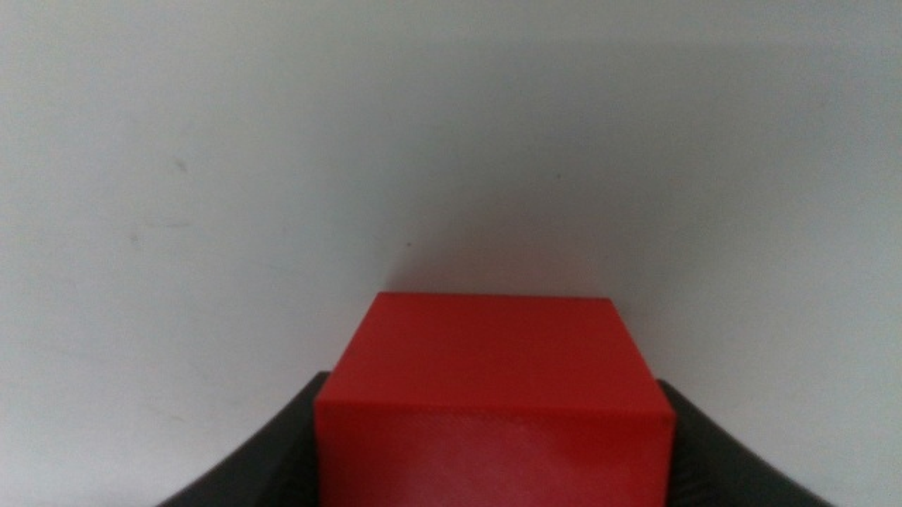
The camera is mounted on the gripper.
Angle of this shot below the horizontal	78 deg
